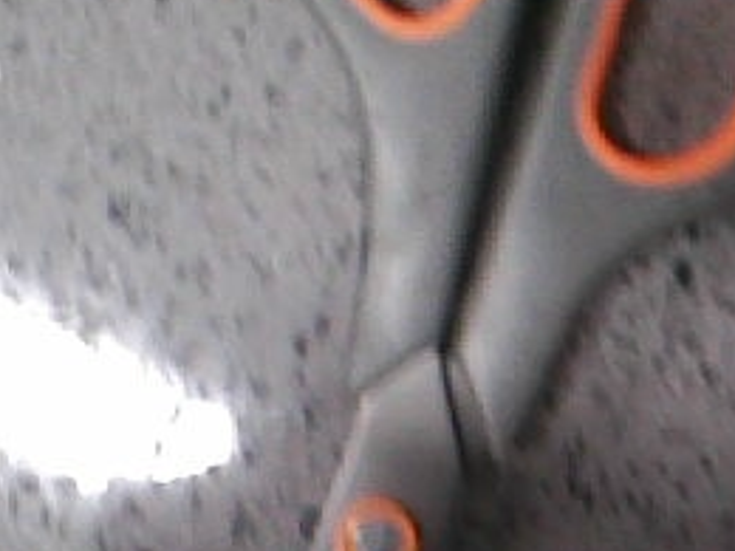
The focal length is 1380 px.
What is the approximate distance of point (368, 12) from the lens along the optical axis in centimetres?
17.7

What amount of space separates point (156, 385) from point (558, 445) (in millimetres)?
54

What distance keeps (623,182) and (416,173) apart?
2.7 cm

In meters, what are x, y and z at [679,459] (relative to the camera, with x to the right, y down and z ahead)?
(0.042, 0.025, 0.184)

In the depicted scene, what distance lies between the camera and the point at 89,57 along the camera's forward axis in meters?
0.188

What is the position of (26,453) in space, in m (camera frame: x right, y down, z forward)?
(-0.045, 0.024, 0.188)

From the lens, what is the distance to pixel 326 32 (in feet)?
0.596

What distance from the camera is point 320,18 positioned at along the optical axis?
0.591ft

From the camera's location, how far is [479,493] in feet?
0.607

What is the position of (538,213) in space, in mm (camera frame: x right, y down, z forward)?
(22, -8, 178)

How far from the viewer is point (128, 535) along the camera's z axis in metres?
0.188

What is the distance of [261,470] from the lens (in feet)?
0.612

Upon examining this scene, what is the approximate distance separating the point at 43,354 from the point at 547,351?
0.218 ft

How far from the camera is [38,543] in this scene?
188 mm

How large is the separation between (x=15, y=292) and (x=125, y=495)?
0.030 m

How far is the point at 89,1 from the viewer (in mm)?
188

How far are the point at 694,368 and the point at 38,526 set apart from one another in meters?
0.090

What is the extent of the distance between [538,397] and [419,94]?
0.142 feet
